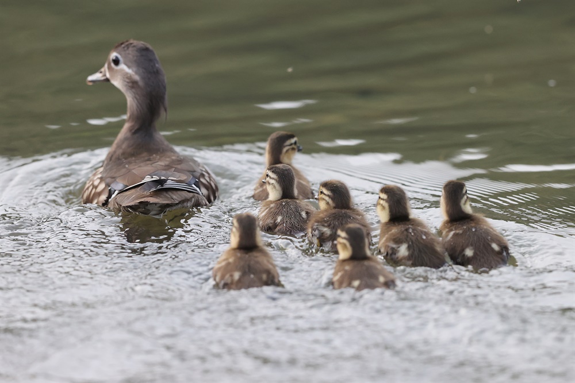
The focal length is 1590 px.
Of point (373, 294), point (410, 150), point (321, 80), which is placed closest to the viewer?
point (373, 294)

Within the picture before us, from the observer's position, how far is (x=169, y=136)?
16719 millimetres

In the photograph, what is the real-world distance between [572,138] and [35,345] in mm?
8690

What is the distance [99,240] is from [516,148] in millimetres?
5841

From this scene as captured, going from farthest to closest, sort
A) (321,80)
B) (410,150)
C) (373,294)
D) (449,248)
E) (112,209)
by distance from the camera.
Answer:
(321,80)
(410,150)
(112,209)
(449,248)
(373,294)

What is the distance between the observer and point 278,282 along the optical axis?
355 inches

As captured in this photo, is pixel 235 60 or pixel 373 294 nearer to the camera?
pixel 373 294

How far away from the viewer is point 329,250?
34.1ft

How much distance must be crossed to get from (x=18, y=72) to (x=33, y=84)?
0.69 metres

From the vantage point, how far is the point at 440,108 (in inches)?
688

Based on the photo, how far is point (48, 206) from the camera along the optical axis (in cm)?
1291

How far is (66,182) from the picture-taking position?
14375 millimetres

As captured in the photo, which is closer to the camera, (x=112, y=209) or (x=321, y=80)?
(x=112, y=209)

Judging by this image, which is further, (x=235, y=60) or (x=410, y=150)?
(x=235, y=60)

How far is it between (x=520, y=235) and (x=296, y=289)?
2.36 meters

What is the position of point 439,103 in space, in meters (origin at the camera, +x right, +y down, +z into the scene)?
(1.69, -0.99, 17.75)

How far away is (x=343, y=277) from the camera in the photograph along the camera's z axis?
8867 mm

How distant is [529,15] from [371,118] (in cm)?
561

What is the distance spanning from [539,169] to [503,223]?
116 inches

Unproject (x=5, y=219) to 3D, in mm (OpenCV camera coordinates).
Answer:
(-2085, 204, 11758)

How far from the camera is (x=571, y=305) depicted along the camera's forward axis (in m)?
8.34

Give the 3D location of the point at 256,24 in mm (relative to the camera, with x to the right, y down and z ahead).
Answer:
(-419, -2280, 21672)

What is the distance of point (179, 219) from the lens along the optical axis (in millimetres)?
11617
